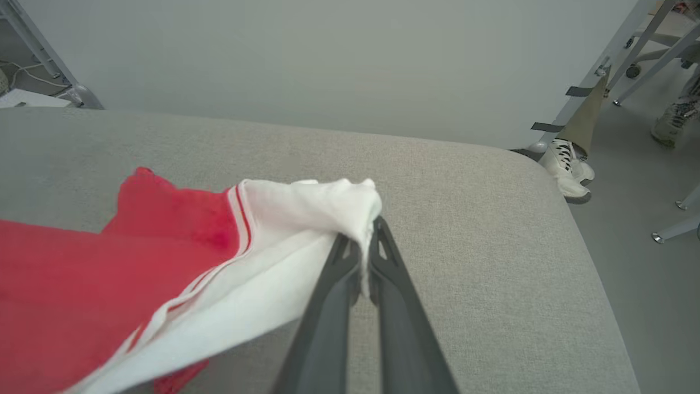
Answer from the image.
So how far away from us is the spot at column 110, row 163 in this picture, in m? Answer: The spot at column 110, row 163 has a depth from the camera of 0.388 metres.
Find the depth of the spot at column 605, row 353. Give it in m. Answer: Along the camera's viewing axis, the spot at column 605, row 353 is 0.271 metres out.
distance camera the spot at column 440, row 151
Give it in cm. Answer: Along the camera's viewing axis, the spot at column 440, row 151 is 44.6 centimetres out.
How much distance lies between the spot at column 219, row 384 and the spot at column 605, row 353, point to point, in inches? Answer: distance from the spot at column 219, row 384 to the spot at column 605, row 353 is roughly 14.9 inches
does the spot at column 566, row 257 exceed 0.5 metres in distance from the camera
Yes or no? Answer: no
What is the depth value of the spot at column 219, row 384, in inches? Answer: The distance from the camera to the spot at column 219, row 384 is 9.5 inches.
